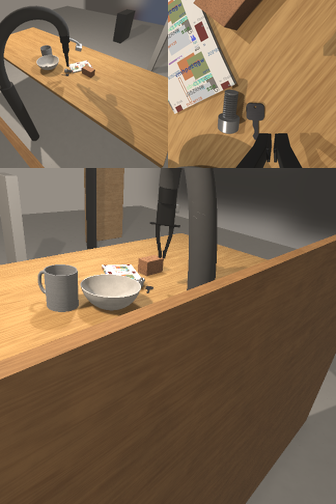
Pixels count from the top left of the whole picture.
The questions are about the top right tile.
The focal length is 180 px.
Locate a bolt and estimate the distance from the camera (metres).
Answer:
(229, 113), 0.245 metres

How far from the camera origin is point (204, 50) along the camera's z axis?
0.810ft

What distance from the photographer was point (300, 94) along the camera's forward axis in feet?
0.808

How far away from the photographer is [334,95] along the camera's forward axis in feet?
0.780

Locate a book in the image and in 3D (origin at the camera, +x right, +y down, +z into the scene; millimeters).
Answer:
(183, 48), at (-101, -51, 252)

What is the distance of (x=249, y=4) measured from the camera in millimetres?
201

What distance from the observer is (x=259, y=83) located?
253mm

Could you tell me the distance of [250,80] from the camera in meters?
0.254

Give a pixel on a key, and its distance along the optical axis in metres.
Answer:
(255, 115), 0.261 metres

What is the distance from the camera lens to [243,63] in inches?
9.87

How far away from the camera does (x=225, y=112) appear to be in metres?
0.247
